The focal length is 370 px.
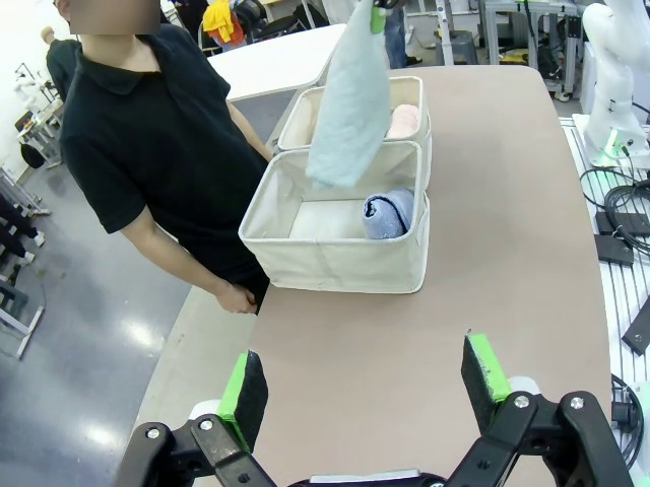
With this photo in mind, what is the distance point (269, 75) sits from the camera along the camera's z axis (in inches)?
51.90

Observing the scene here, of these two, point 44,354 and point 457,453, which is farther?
point 44,354

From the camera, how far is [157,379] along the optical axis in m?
1.666

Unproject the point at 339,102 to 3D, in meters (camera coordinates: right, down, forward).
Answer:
(0.021, -0.181, 0.436)

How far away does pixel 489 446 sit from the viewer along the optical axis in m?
0.072

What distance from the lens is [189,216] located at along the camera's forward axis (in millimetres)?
761

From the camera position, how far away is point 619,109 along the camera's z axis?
2.144ft

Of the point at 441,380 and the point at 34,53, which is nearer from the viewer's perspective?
the point at 441,380

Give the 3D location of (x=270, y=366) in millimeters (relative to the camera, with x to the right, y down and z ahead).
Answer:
(-85, 195, 579)

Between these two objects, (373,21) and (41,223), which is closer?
(373,21)

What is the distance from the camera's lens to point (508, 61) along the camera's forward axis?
2.114m

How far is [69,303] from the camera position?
2236mm

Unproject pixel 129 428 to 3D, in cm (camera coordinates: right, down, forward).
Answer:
(-97.9, 91.6, 153.1)

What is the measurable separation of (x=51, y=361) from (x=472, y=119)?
2.729 meters

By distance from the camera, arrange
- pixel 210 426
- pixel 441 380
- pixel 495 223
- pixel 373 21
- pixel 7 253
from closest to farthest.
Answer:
pixel 210 426 < pixel 373 21 < pixel 441 380 < pixel 495 223 < pixel 7 253

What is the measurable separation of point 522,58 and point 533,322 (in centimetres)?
242.7

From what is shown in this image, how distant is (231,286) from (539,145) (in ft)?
2.606

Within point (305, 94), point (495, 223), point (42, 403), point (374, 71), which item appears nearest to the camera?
point (374, 71)

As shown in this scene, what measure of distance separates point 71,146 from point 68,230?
3.038m

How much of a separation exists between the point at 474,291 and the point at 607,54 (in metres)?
0.646

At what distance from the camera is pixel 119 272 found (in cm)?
226.3

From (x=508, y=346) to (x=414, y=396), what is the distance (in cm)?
15.7

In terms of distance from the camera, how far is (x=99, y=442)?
59.50 inches
